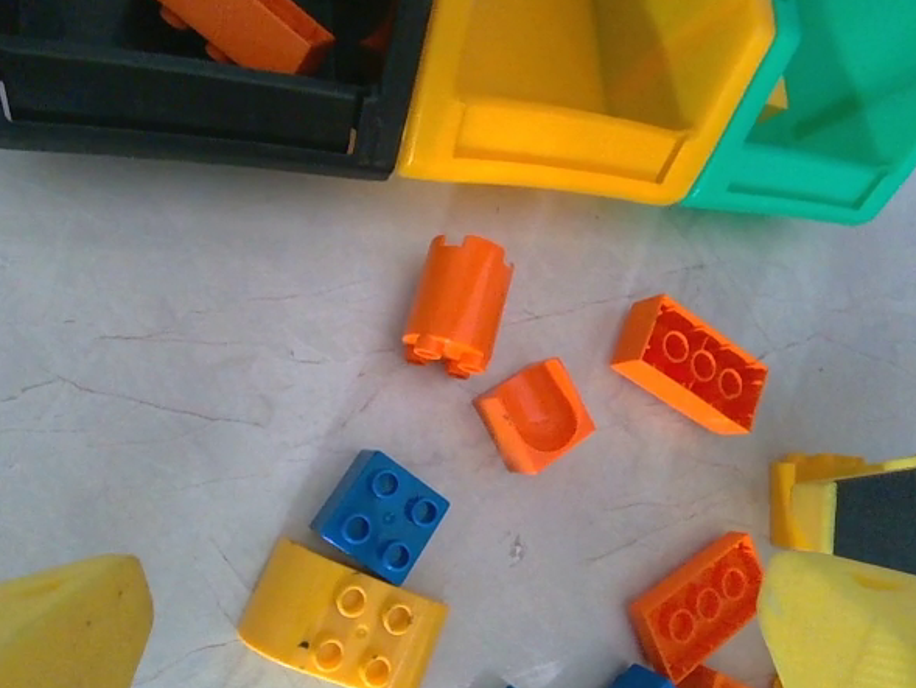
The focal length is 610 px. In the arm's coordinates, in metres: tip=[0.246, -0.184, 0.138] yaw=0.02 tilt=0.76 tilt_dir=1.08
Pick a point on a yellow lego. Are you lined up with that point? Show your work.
Yellow lego: pixel (324, 618)
Where the gripper would land, going straight down: (296, 526)
Error right in the image ≈ 0.005 m
Error up in the image ≈ -0.025 m
Image right, in the arm's axes = (cos(yaw), sin(yaw)) = (cos(0.02), sin(0.02)) = (1.000, 0.020)
Image up, in the arm's axes = (-sin(yaw), cos(yaw)) = (-0.020, 1.000)
Move = error right * image right + error up * image up = 0.005 * (1.000, 0.020) + (-0.025) * (-0.020, 1.000) = (0.005, -0.025) m
New position = tip + move = (0.246, -0.184) + (0.005, -0.025) = (0.251, -0.209) m
Distance to move = sqrt(0.005^2 + (-0.025)^2) = 0.025 m
Lined up (within 0.02 m)? 0.025 >= 0.02, so no
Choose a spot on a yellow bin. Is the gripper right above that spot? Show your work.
Yellow bin: pixel (601, 87)
Where the gripper would land, going straight down: (296, 526)
Error right in the image ≈ 0.124 m
Error up in the image ≈ 0.186 m
Image right, in the arm's axes = (cos(yaw), sin(yaw)) = (cos(0.02), sin(0.02)) = (1.000, 0.020)
Image up, in the arm's axes = (-sin(yaw), cos(yaw)) = (-0.020, 1.000)
Move = error right * image right + error up * image up = 0.124 * (1.000, 0.020) + 0.186 * (-0.020, 1.000) = (0.120, 0.188) m
New position = tip + move = (0.246, -0.184) + (0.120, 0.188) = (0.366, 0.004) m
Distance to move = sqrt(0.120^2 + 0.188^2) = 0.223 m
Lined up (within 0.02 m)? 0.223 >= 0.02, so no
